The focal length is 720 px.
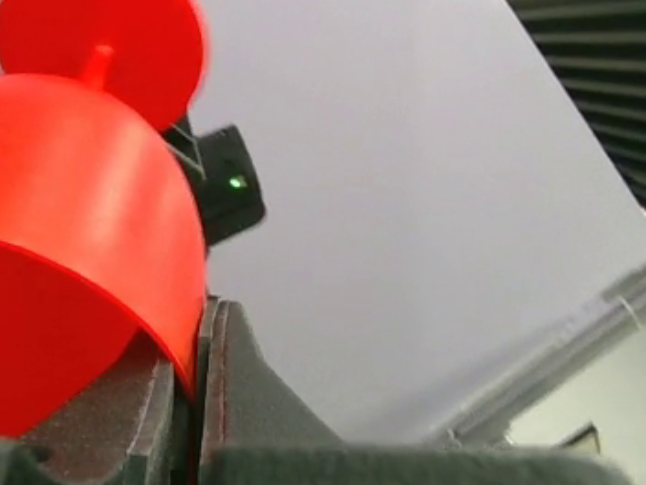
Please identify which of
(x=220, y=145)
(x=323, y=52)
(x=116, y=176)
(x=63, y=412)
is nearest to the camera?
(x=63, y=412)

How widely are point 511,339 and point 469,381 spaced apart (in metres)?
0.079

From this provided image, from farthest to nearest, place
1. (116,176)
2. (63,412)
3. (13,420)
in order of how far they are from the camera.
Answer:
(13,420) → (116,176) → (63,412)

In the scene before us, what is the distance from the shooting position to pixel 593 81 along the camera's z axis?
3.710m

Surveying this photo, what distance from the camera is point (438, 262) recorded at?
932 millimetres

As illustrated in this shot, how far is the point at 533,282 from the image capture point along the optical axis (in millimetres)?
960

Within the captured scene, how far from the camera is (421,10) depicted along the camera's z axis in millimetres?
833

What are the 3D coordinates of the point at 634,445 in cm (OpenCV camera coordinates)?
(141.2, 92.9, 348.9)

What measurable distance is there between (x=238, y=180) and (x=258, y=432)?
394mm

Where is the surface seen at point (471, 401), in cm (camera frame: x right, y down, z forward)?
(19.6, 21.4, 100.3)

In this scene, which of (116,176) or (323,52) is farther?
(323,52)

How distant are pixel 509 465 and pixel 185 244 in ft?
0.341

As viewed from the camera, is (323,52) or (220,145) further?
(323,52)

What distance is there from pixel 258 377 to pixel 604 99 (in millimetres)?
3969

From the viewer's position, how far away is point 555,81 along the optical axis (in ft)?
2.879

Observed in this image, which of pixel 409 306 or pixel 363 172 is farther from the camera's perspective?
pixel 409 306

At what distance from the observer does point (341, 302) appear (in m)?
0.932

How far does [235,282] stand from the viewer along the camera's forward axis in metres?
0.906

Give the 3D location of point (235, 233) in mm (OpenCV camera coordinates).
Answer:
(-62, -6, 502)

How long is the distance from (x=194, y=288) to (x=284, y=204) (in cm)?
75.7

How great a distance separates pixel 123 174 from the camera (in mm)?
126

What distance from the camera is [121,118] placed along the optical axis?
139 mm

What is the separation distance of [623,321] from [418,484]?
3.308ft
